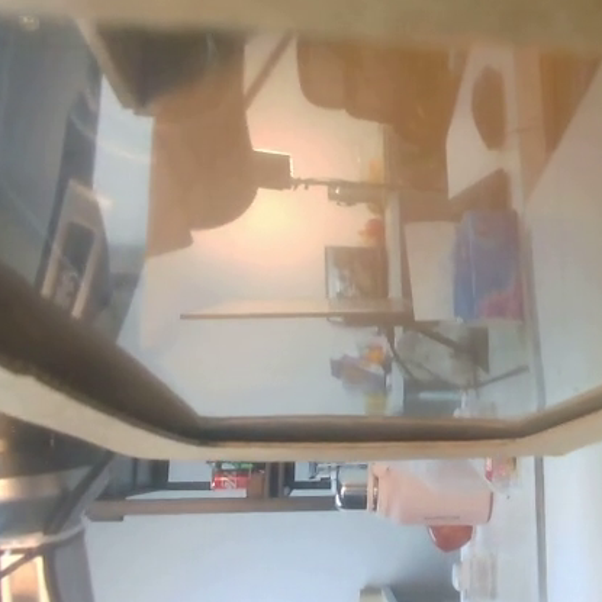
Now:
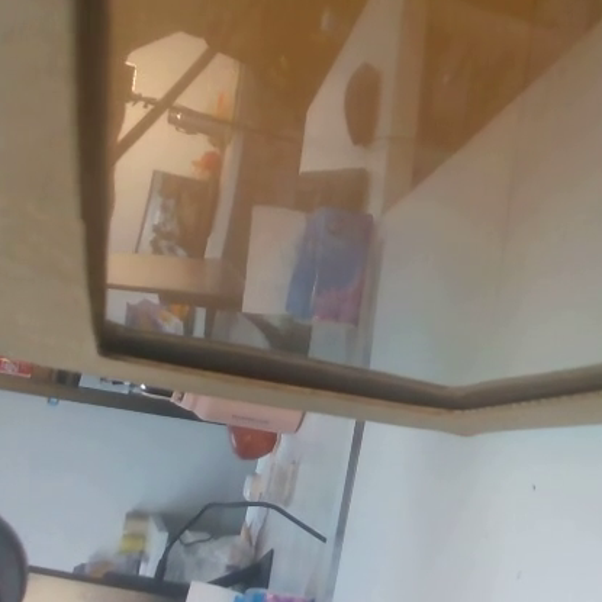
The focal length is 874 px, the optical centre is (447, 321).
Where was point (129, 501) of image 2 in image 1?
[359, 579]
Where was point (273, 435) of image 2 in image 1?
[468, 527]
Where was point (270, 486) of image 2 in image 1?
[474, 583]
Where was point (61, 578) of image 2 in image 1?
out of view
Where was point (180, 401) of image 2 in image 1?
[374, 510]
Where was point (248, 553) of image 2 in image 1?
out of view
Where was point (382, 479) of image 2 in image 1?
[572, 584]
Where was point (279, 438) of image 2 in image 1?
[474, 529]
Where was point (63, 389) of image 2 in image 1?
[275, 502]
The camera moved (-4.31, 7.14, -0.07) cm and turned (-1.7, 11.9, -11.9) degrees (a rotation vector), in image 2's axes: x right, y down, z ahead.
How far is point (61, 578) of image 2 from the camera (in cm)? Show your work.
Match in image 1: out of view, so can't triangulate
Depth ~ 97.1 cm
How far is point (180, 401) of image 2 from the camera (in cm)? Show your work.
Match in image 1: (374, 510)
Lens distortion: small
Without the rotation = (374, 510) rotated by (1.7, -11.9, 11.9) degrees = (151, 452)
Disparity in y = 452 - 401 = 51 px
Pixels from centre = 452 - 321 = 131 px
Depth = (focal length * move down - pixels from centre * move ahead) / disparity = (874 * 7.14 - 131 * (-0.07)) / 51 = (6240.36 - (-9.17)) / 51 = 6249.53 / 51 = 122.5 cm
